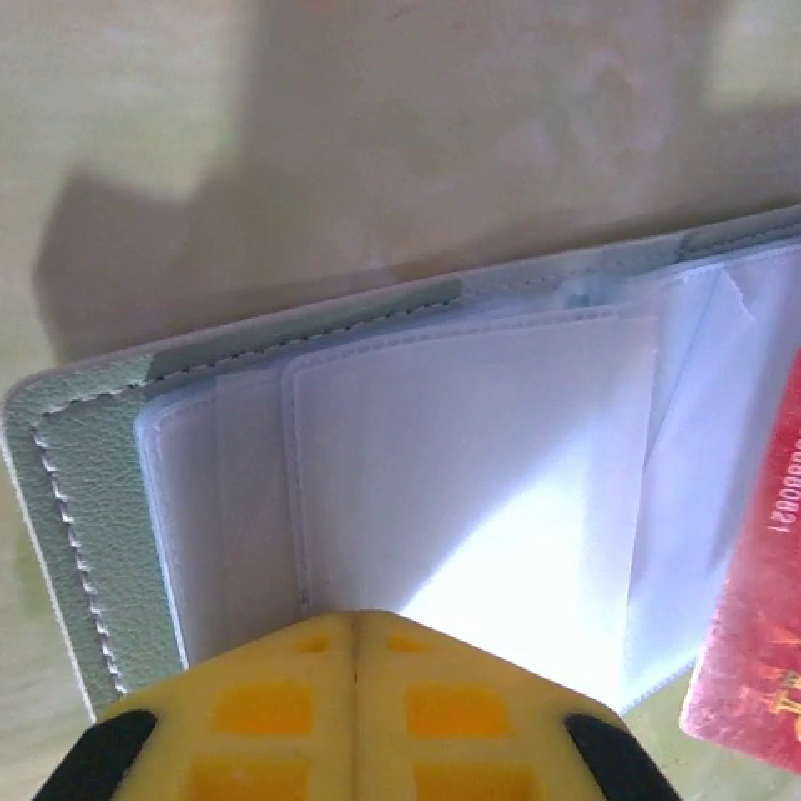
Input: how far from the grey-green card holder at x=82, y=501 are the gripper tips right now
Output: From the fingertips, the distance to the grey-green card holder at x=82, y=501 comes to 4.2 cm.
